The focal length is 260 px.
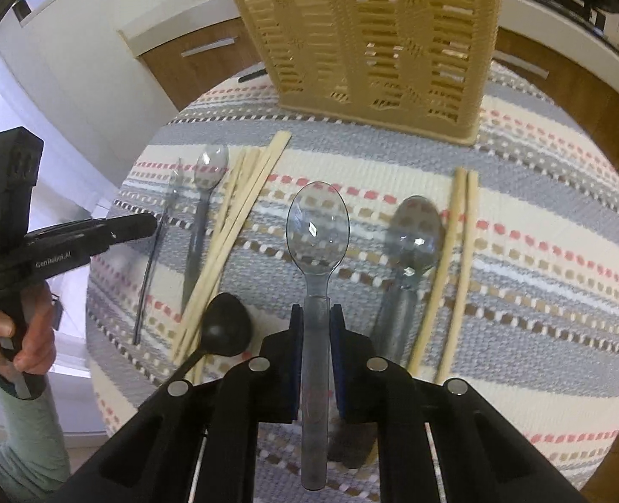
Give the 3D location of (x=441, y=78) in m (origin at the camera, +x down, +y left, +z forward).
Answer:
(-0.112, -0.085, 0.126)

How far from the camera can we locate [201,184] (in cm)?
21.8

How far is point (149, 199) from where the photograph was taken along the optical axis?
23.5cm

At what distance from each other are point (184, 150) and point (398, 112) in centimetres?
22.0

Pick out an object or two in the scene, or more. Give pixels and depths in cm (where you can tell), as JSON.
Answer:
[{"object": "clear plastic spoon", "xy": [318, 226]}, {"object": "striped mat", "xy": [531, 273], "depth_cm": 12.4}, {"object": "smoky spoon", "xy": [412, 239], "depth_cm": 15.2}, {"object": "black spoon", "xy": [227, 328], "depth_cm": 14.4}, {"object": "beige slotted basket", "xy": [374, 47], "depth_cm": 12.7}]

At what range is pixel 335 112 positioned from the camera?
20.3cm

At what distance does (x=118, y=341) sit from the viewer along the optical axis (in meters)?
0.181

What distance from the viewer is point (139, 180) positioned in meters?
0.256

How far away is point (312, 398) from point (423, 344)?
0.222 ft

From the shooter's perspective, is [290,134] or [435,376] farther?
[290,134]

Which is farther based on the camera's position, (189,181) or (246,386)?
(189,181)

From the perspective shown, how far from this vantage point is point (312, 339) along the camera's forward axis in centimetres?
11.5

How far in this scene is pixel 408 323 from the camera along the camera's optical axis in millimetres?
136

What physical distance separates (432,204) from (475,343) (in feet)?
0.303

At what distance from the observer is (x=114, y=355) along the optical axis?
0.177 meters

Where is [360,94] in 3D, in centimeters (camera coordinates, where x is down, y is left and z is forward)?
(-12.0, -3.8, 17.1)

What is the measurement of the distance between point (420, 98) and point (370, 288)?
13.6cm

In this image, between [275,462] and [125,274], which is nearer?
[275,462]
